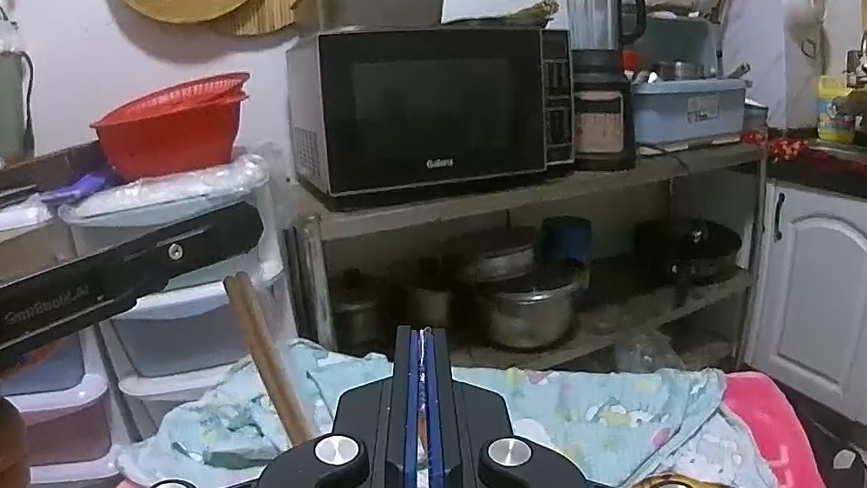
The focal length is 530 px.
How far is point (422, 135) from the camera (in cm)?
85.7
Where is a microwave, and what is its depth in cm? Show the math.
Position in the image: (446, 106)
Opposite edges: (426, 28), (436, 187)
Size in the image = sqrt((436 - 426)**2 + (187 - 28)**2) = 159 px
Physical size ~ 26.1 cm
Depth = focal length * physical size / size in the image = 530 * 26.1 / 159 = 87.0 cm
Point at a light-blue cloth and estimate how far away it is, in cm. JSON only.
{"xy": [624, 428], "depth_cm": 54.9}
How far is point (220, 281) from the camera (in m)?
0.827
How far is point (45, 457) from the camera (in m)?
0.768
